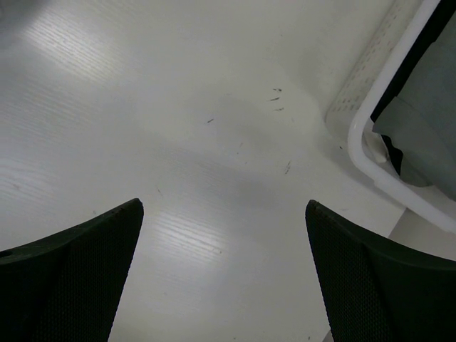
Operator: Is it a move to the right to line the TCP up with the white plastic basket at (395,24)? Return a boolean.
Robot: True
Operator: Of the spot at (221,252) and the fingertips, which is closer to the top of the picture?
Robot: The fingertips.
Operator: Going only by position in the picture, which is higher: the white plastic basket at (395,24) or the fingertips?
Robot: The white plastic basket at (395,24).
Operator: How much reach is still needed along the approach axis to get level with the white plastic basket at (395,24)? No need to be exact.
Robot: 0.22 m.
